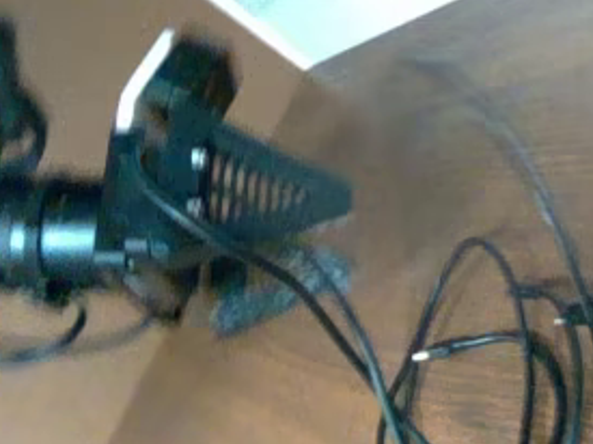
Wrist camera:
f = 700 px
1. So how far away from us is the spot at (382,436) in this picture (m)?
Roughly 0.468 m.
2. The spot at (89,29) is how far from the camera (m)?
It's about 0.972 m away.
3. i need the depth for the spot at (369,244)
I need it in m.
It's roughly 0.626 m from the lens.
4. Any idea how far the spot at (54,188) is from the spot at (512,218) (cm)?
Just about 29.3 cm.
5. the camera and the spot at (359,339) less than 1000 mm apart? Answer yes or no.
Yes
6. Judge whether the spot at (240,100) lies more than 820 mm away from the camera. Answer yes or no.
Yes
